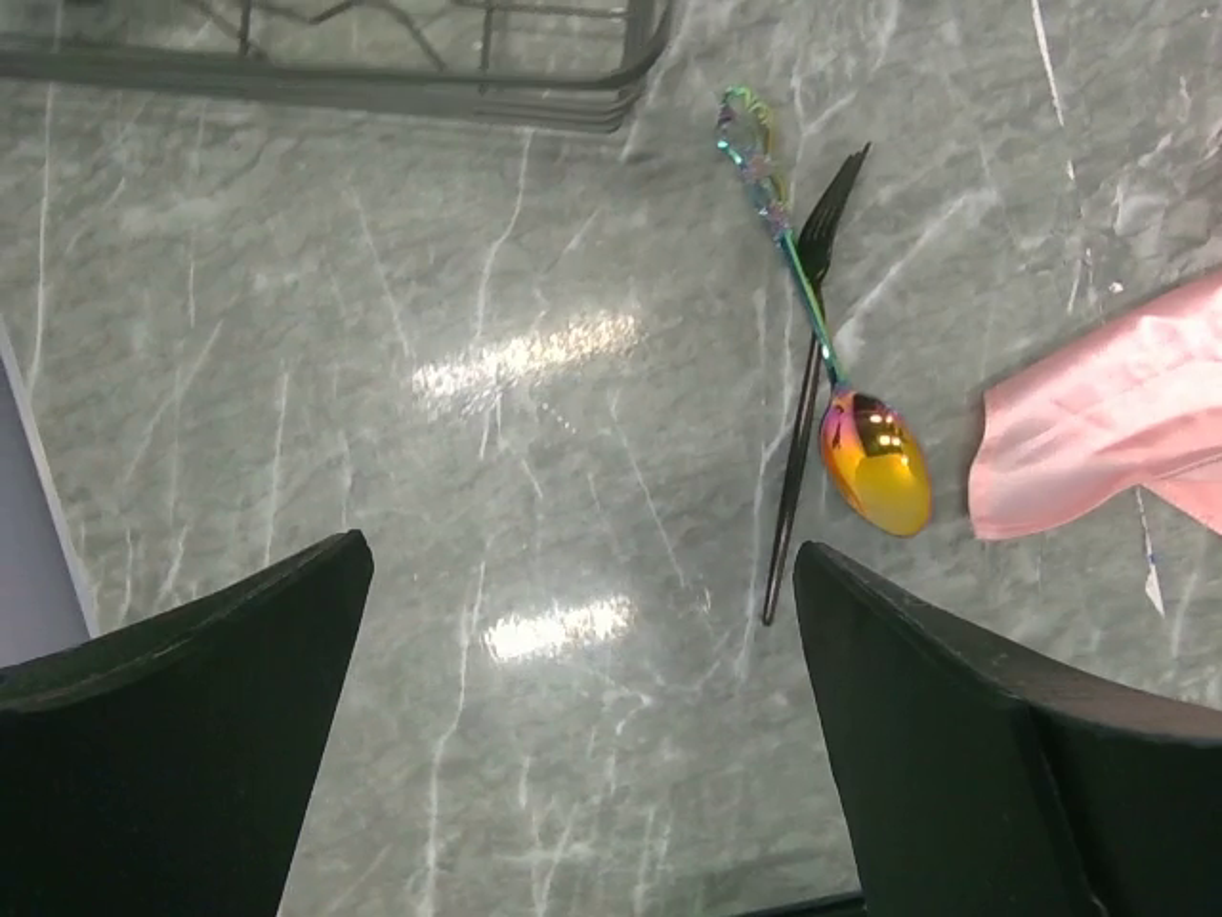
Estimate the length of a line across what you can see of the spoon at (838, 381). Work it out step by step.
Real size ≈ 20.5 cm
Endpoints: (720, 112), (907, 536)
Apparent size = √((907 - 720)² + (536 - 112)²) = 463 px
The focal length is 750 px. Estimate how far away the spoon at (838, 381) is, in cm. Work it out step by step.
Distance = focal length × real size / apparent size = 750 × 20.5 / 463 = 33.2 cm
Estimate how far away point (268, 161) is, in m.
0.346
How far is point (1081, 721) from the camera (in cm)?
6.2
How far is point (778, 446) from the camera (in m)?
0.345
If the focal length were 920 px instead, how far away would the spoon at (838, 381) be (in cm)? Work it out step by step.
Distance = focal length × real size / apparent size = 920 × 20.5 / 463 = 40.7 cm
